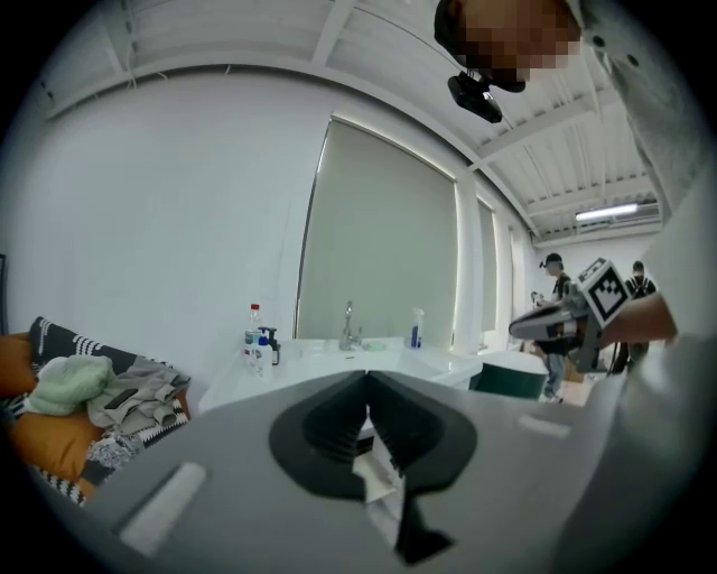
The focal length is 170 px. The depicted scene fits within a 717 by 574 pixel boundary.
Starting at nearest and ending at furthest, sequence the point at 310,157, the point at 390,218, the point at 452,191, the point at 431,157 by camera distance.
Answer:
the point at 310,157
the point at 390,218
the point at 431,157
the point at 452,191

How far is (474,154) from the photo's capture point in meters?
1.345

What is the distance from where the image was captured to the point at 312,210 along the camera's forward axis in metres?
1.004

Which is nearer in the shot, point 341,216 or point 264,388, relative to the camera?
point 264,388

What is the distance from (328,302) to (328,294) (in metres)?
0.049

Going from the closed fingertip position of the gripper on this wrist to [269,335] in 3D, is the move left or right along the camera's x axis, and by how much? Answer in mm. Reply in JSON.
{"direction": "left", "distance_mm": 360}

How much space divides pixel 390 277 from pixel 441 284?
59.4cm

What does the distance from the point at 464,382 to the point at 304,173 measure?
1311mm

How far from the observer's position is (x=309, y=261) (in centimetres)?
99.9

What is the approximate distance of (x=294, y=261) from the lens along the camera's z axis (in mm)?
796

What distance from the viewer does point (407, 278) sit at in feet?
4.294

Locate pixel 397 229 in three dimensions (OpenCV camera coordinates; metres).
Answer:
(0.289, -0.456, 1.279)

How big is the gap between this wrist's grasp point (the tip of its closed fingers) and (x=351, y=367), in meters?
0.604

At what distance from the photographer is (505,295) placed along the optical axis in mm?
1956

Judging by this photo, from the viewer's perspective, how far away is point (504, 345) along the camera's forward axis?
1.950m

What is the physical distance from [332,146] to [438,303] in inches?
62.48

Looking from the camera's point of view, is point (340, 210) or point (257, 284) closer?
point (257, 284)

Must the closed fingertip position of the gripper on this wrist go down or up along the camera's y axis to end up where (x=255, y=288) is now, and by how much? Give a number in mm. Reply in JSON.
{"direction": "up", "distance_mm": 45}

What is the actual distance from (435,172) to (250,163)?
5.683 feet

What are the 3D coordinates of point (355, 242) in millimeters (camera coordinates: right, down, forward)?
(-33, -301, 1127)

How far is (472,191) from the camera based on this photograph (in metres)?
1.582

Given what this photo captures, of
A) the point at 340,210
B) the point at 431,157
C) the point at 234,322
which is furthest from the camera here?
the point at 431,157

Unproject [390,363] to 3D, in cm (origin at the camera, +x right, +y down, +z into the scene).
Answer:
(14.1, 36.3, 75.1)

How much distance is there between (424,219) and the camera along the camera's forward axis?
1.414 meters

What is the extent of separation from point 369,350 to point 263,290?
23.51 inches

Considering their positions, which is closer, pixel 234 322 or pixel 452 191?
pixel 234 322

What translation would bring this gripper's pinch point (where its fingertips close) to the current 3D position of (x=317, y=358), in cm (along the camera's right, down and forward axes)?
(-19.5, 25.8, 58.3)
